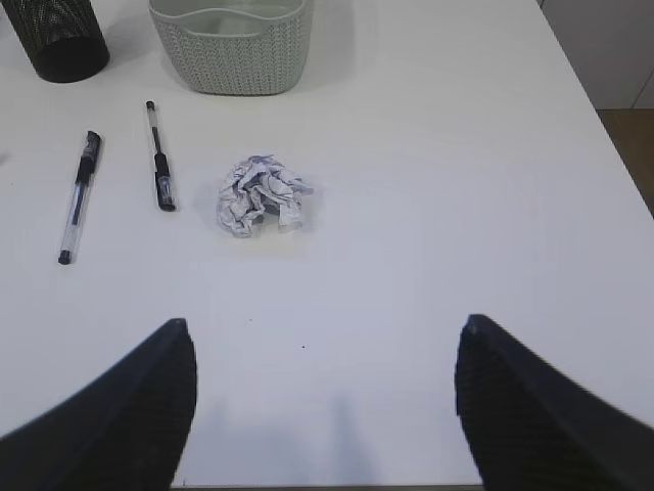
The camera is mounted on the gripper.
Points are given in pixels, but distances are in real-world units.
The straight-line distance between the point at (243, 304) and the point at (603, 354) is 255 mm.
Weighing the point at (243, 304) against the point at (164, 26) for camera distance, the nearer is the point at (243, 304).
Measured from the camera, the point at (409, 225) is 418 mm away.
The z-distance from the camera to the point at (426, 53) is 570 mm.
